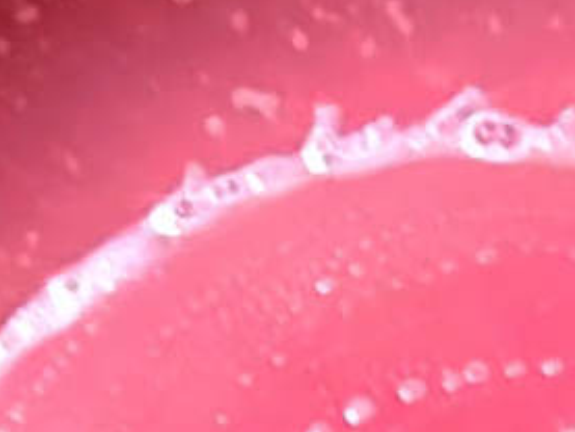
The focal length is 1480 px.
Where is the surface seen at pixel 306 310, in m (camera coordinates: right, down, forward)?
(0.007, 0.037, 0.576)

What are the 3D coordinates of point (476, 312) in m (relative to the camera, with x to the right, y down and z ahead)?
(0.073, 0.037, 0.570)

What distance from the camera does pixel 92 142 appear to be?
0.58 m

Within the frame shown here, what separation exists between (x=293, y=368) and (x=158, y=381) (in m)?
0.05

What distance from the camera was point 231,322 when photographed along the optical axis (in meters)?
0.57

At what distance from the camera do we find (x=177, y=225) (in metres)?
0.59

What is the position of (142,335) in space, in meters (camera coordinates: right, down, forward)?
(-0.055, 0.046, 0.576)

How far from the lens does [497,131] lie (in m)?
0.60

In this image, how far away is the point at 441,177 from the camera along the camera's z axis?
59.4 cm

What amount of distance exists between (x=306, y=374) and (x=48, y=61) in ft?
0.49

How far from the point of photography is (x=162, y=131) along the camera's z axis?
59.4 cm

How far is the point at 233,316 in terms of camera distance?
0.58 metres

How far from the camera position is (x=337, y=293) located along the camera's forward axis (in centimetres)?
57.8

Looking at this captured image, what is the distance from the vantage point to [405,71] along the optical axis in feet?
1.97

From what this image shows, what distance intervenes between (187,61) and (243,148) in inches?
1.63
